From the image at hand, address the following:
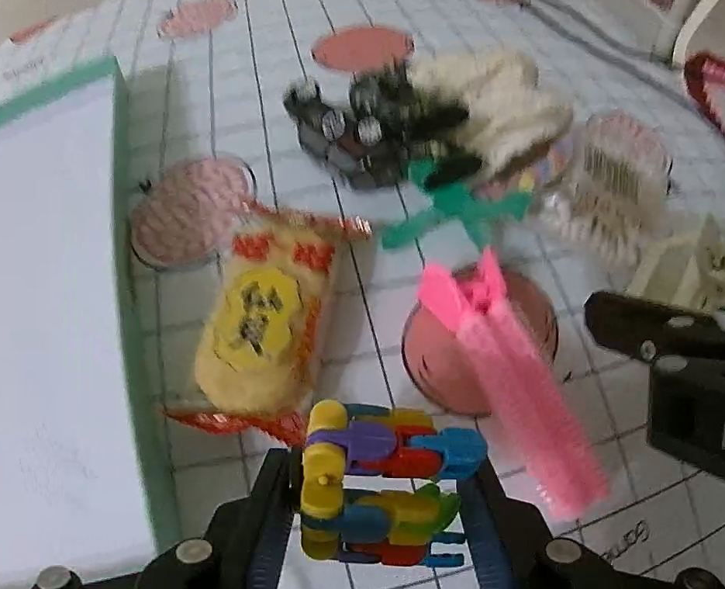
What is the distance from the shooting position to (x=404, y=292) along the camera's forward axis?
0.685 ft

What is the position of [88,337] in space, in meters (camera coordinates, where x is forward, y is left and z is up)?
(0.193, 0.126, -0.018)

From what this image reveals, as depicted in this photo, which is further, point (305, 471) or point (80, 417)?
point (80, 417)

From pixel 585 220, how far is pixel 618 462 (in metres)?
0.11

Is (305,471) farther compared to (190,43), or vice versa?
(190,43)

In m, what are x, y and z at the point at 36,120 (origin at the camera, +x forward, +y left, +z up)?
(0.271, 0.237, 0.131)

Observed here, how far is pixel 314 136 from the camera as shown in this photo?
0.768 ft

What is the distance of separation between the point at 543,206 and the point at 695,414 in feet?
0.49

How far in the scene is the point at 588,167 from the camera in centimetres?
21.0

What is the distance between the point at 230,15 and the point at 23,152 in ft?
0.65

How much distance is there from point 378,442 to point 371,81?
0.19 m

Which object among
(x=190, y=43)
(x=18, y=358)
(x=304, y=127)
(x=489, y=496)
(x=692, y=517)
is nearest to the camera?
(x=489, y=496)

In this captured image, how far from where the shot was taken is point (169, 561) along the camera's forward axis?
70 mm

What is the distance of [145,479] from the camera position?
14.7cm

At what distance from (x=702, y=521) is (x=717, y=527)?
0.01 m

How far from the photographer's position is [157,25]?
338 mm

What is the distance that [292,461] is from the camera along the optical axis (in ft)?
0.35

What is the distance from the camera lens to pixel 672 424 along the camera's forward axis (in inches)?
3.42

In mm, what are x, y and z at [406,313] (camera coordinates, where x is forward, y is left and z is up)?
(204, -19, -8)

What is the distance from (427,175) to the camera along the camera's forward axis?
0.20 meters

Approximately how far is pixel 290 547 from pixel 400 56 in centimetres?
30.3

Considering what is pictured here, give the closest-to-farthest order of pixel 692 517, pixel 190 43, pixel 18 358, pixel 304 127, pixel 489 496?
1. pixel 489 496
2. pixel 692 517
3. pixel 18 358
4. pixel 304 127
5. pixel 190 43

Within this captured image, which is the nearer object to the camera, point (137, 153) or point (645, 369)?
point (645, 369)
